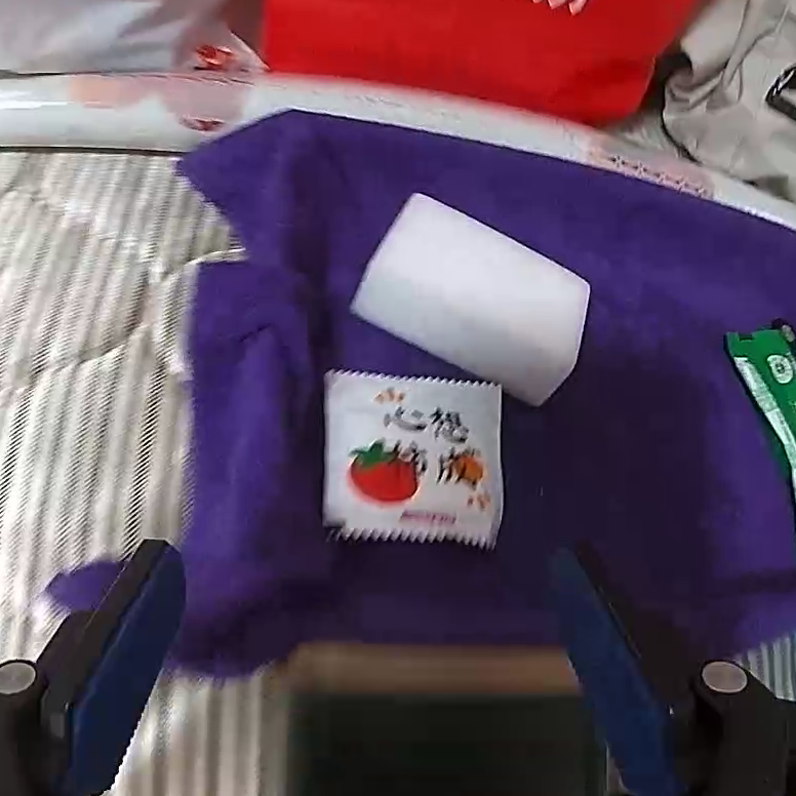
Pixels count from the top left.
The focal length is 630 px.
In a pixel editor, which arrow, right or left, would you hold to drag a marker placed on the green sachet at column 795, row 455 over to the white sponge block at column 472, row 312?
left
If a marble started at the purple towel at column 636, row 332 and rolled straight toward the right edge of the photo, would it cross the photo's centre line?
no
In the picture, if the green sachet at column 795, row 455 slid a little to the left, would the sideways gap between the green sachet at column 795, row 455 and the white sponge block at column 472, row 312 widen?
no
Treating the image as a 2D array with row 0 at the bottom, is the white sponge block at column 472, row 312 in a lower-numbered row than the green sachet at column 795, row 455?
no
